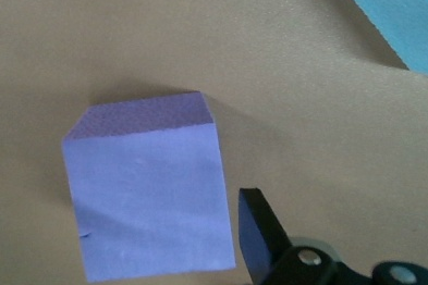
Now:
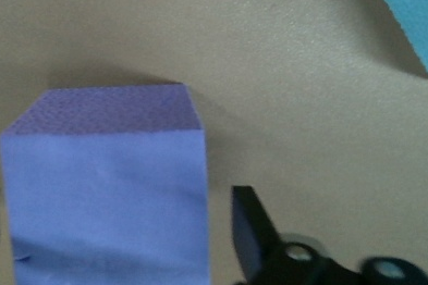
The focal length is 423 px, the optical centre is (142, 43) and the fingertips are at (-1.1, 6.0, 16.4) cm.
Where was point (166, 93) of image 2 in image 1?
[185, 99]
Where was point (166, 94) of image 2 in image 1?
[185, 100]
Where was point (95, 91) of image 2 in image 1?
[128, 104]
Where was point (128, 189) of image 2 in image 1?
[162, 173]
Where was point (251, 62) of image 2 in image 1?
[253, 68]
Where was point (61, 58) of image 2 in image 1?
[98, 79]
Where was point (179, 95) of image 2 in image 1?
[196, 100]
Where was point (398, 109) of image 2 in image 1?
[383, 96]
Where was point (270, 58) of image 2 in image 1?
[269, 63]
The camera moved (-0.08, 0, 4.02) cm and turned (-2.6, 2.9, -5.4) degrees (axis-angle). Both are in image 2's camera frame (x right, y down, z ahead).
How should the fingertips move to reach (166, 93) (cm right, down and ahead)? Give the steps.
Match in image 1: (185, 99)
Lens distortion: small, but the parallax is too slight for a reliable depth
Estimated depth ≈ 16.3 cm
Right of the camera = (x − centre x) × depth ÷ focal length = (166 − 142) × 16.3 ÷ 423 = 0.9 cm
Down from the camera = (y − centre y) × depth ÷ focal length = (93 − 43) × 16.3 ÷ 423 = 1.9 cm
Offset = (right, down, depth) − fingertips = (0.9, 1.9, 16.3) − (-1.1, 6.0, 16.4) = (2.0, -4.1, -0.1) cm
Is that point where the fingertips would close? no
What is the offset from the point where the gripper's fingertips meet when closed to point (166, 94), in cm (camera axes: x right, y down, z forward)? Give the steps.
Match in image 1: (185, 100)
Lens distortion: small, but the parallax is too slight for a reliable depth
Estimated depth ≈ 16.1 cm
Right of the camera = (x − centre x) × depth ÷ focal length = (166 − 142) × 16.1 ÷ 423 = 0.9 cm
Down from the camera = (y − centre y) × depth ÷ focal length = (94 − 43) × 16.1 ÷ 423 = 1.9 cm
Offset = (right, down, depth) − fingertips = (0.9, 1.9, 16.1) − (-1.1, 6.0, 16.4) = (2.0, -4.1, -0.3) cm
Is that point where the fingertips would close? no
